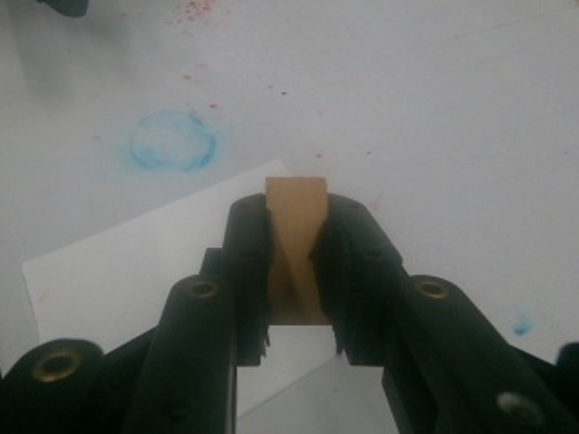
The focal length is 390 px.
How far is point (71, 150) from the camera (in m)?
0.216
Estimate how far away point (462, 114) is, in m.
0.266
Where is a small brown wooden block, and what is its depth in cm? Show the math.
Location: (294, 228)
Endpoints: (297, 178), (297, 324)
Size in the image = 324 - 178 = 146 px
Physical size ~ 3.6 cm
Depth = focal length * physical size / size in the image = 390 * 3.6 / 146 = 9.6 cm
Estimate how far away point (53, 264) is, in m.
0.184
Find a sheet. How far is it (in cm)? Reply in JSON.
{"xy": [143, 246], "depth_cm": 19.4}
